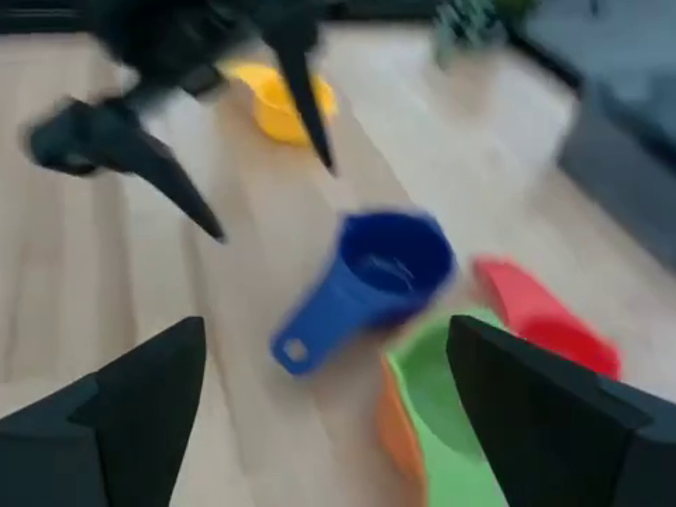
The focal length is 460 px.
[request] Setting something down next to the yellow cup near (276, 117) but not between the dark blue cup near (389, 269) and the yellow cup near (276, 117), which side of the yellow cup near (276, 117) should it go, left or right?
[reply] left
[request] Suppose the camera faces due south. Is the dark blue cup near (389, 269) on the east or west side of the yellow cup near (276, 117)?
[reply] west
